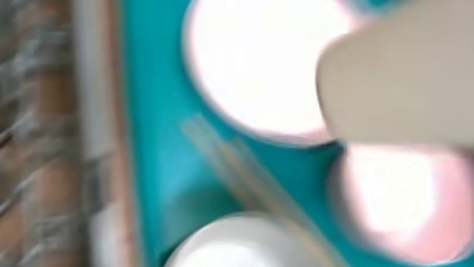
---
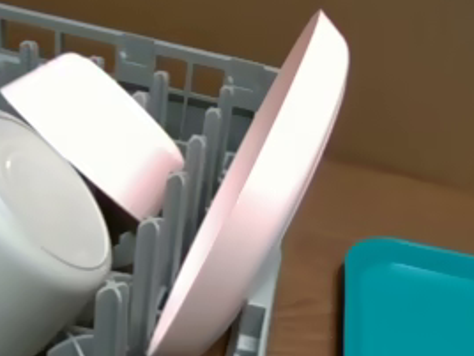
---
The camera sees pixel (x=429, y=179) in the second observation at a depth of 60.6 cm.
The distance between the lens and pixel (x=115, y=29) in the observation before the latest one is 36.3 cm.
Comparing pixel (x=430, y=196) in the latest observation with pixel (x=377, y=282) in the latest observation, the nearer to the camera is pixel (x=377, y=282) in the latest observation.
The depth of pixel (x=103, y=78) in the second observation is 33.3 cm.
